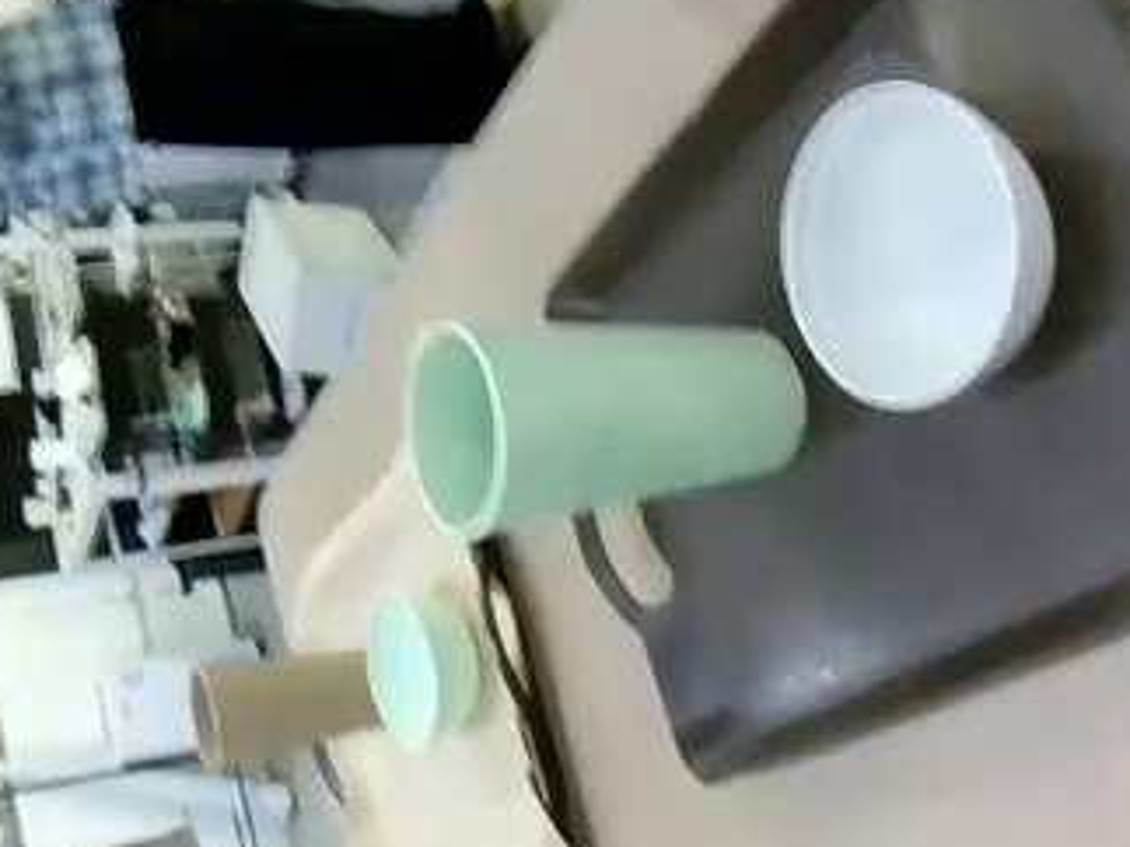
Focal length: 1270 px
Edge to edge, the pale green cup at (537, 418) spans 2.8 inches.
The longest visible dimension of the pale green cup at (537, 418) is 6.8 inches.
distance from the white bowl at (918, 232) to the pale green cup at (537, 418) is roughly 6.5 inches
The pale green cup at (537, 418) has a depth from the camera of 18.5 inches.
Judging by eye, the white bowl at (918, 232) is 18.0 inches from the camera.
